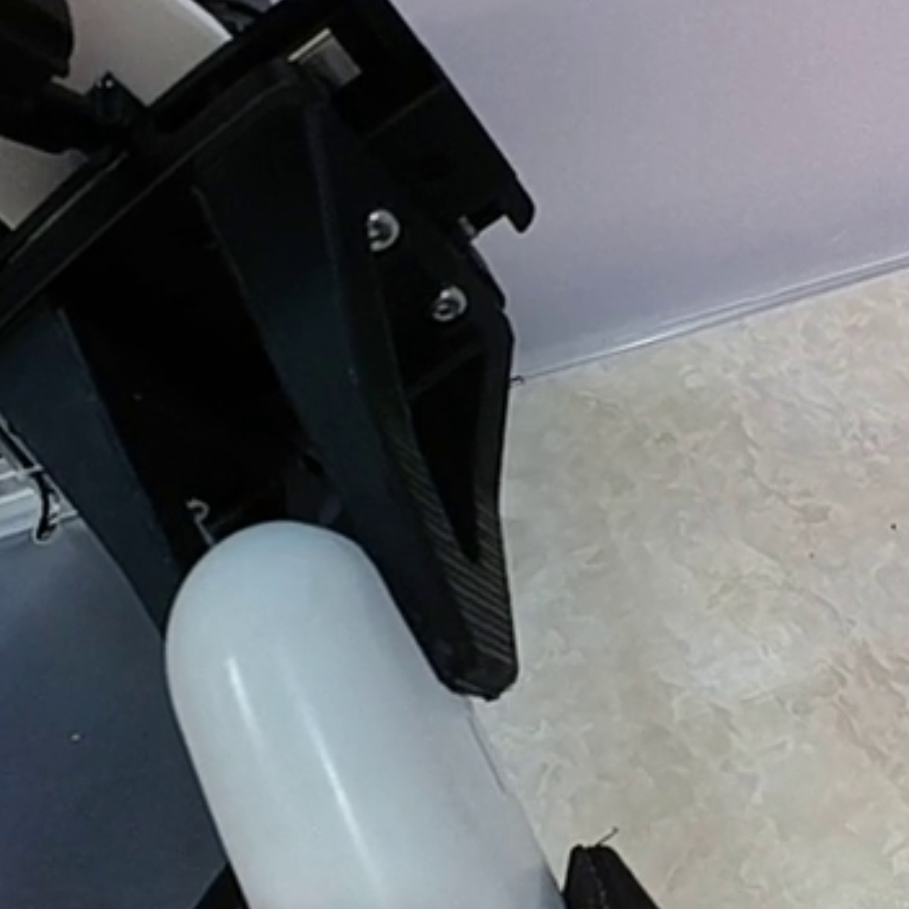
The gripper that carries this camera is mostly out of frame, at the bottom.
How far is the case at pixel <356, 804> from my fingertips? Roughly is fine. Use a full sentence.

From the fingertips, the distance to the case at pixel <356, 804> comes to 0.03m.

